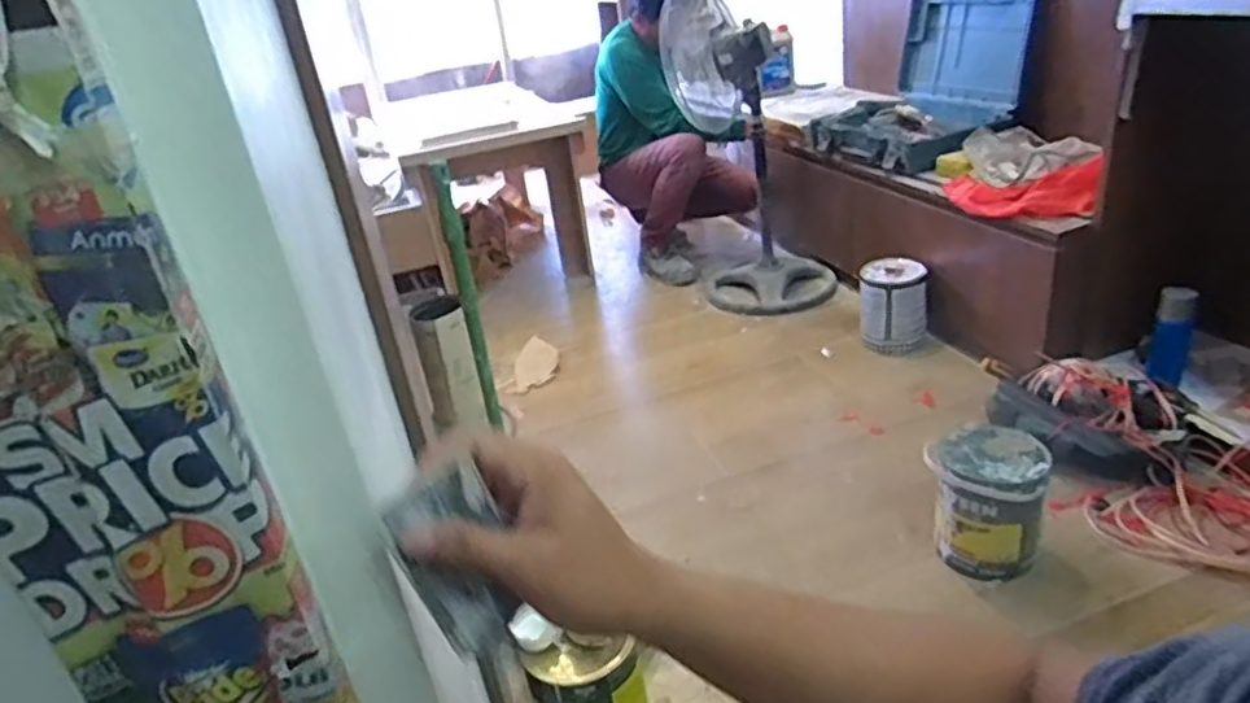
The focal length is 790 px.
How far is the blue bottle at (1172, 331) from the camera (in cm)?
161.3
